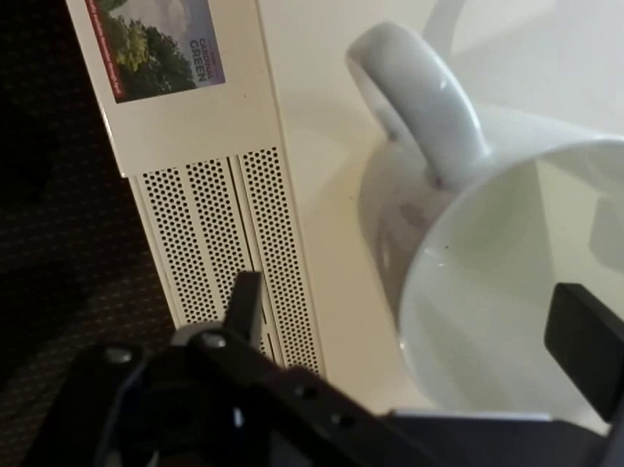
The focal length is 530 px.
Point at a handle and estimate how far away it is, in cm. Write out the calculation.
Position in the image: (406, 80)
Edge pixels: (364, 33), (475, 168)
Apparent size = √((475 − 364)² + (168 − 33)²) = 175 px
Real size ≈ 4.7 cm
Depth = focal length × real size / apparent size = 530 × 4.7 / 175 = 14.2 cm
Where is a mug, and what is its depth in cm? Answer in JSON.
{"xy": [519, 203], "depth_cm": 22.8}
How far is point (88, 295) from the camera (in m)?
1.118
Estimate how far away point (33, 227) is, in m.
1.036
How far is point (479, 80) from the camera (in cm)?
22.1
